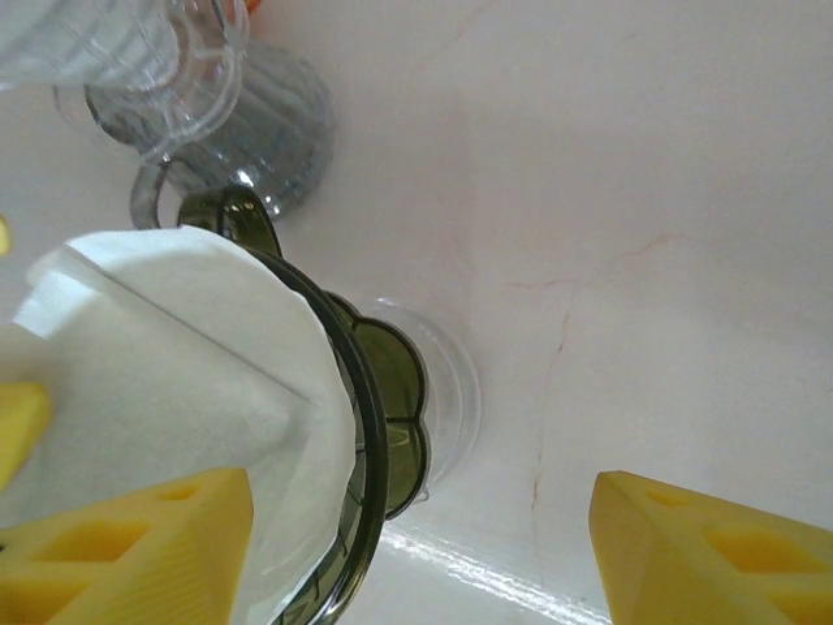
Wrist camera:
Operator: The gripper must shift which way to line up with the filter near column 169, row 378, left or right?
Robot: left
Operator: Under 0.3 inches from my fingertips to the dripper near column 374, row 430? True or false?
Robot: False.
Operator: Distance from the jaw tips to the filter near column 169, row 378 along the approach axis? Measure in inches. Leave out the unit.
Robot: 1.6
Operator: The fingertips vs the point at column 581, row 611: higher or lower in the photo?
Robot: Higher.
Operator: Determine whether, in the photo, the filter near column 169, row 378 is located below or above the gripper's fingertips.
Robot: Above.
